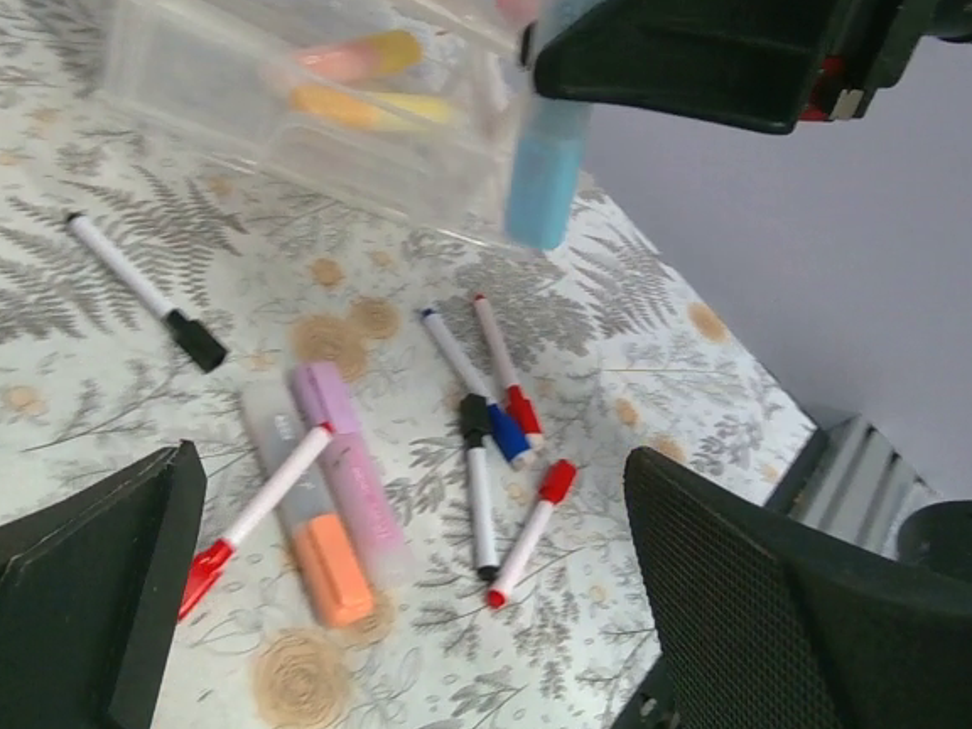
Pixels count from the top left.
Reading the image from left to right, which do you come to first, the orange highlighter at (324, 554) or the red-capped marker at (557, 481)?
a: the red-capped marker b: the orange highlighter
Answer: b: the orange highlighter
Along the camera's left-right direction, which way would the purple highlighter at (324, 402) have to move to get farther from the red-capped marker at (557, 481): right or left?
a: left b: right
Answer: a: left
If this photo were rotated 180 degrees, which would then sit nearer the bottom edge, the orange highlighter at (324, 554) or the purple highlighter at (324, 402)?
a: the purple highlighter b: the orange highlighter
Answer: a: the purple highlighter
If you counted objects on each side of the photo's vertical midline, which side's count, right or left, would include the orange highlighter at (324, 554)?
a: right b: left
Answer: b: left
